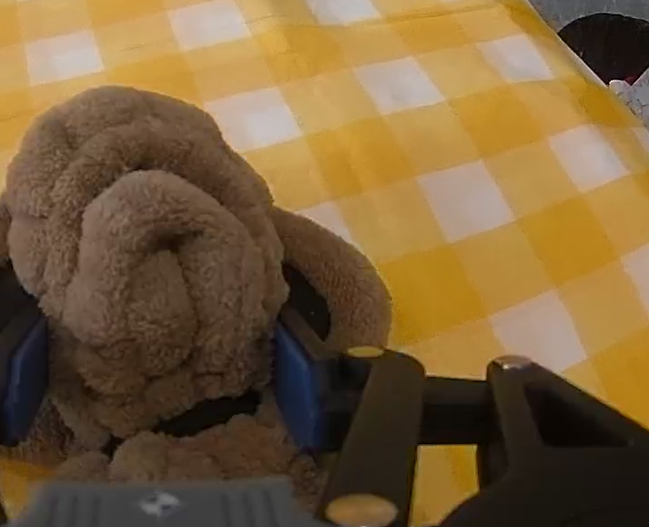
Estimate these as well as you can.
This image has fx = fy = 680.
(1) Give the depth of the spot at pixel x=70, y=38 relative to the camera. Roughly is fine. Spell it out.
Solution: Twenty-four centimetres
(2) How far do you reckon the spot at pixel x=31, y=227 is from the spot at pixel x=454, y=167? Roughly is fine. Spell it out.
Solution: Sixteen centimetres
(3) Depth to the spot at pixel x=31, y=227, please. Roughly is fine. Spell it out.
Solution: Eleven centimetres
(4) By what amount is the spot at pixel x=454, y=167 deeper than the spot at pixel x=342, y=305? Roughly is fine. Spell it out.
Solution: Ten centimetres
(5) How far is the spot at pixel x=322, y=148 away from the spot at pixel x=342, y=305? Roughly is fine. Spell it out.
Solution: Eleven centimetres
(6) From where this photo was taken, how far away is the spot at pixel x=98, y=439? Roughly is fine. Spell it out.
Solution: Twelve centimetres
